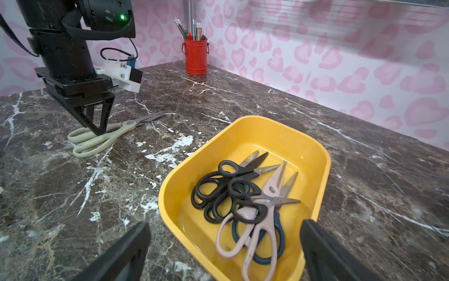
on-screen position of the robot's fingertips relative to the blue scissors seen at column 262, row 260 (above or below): Above.
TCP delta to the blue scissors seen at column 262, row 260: Right 0.045 m, down 0.106 m, forward 0.041 m.
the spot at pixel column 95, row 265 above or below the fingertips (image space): Below.
